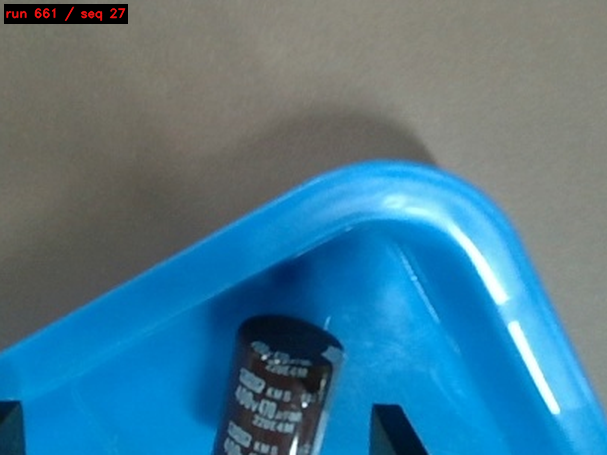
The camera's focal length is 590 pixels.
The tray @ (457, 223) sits 13.8 cm from the camera.
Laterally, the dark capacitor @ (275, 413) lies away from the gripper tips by 2.1 cm right.
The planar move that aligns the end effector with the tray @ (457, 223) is 6.3 cm right and 6.2 cm up.
